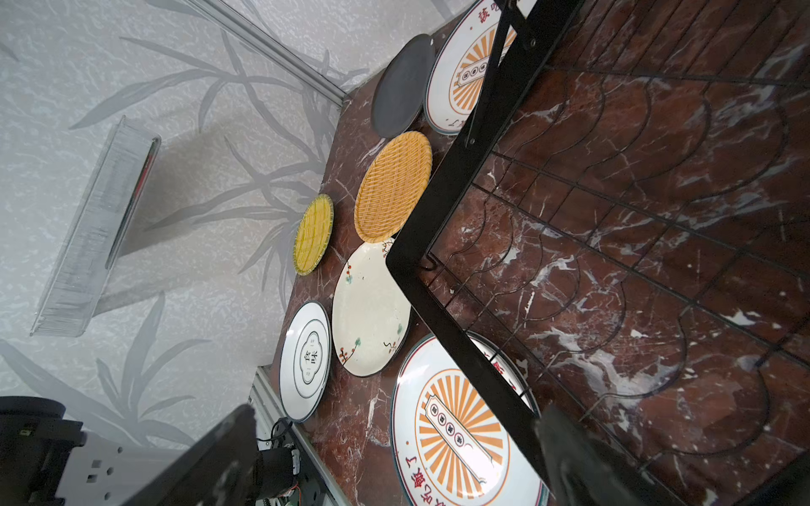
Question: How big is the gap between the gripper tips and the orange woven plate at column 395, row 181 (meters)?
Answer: 0.411 m

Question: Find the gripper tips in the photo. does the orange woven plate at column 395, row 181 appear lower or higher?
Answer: higher

